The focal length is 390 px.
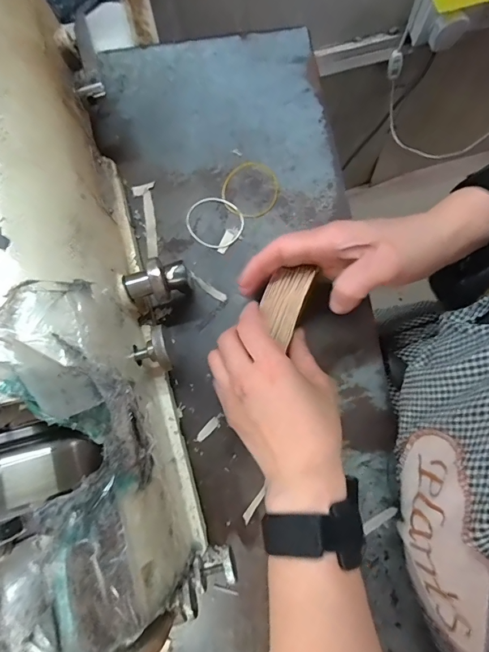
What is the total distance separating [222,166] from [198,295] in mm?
128

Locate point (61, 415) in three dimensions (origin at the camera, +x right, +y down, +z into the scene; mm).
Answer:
(-91, 45, 195)

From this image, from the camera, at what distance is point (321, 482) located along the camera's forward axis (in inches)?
9.37

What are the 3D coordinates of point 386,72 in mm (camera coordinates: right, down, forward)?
(268, -480, 740)

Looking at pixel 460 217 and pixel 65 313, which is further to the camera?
pixel 460 217

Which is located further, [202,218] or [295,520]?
[202,218]

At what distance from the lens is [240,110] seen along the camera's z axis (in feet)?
1.248

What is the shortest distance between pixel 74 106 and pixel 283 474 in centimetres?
32.0

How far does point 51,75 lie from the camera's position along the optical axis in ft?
0.966

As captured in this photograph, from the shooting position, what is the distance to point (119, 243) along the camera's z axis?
0.330 meters

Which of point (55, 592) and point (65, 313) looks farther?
point (65, 313)

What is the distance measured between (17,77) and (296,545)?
0.345 metres

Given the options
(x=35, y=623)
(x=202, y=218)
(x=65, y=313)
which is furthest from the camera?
(x=202, y=218)

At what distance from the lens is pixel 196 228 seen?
0.365m

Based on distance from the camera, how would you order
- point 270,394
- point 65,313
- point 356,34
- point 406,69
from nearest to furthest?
1. point 65,313
2. point 270,394
3. point 356,34
4. point 406,69

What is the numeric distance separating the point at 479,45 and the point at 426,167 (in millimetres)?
344

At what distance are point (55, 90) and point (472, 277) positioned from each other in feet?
1.127

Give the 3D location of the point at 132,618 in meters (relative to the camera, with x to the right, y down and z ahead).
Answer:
(-0.057, 0.149, 0.199)

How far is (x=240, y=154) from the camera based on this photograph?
377 millimetres

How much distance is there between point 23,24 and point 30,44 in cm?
1.5

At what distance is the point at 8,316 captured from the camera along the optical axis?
0.209 meters

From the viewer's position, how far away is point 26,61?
27.3 centimetres

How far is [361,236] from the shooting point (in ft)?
0.854
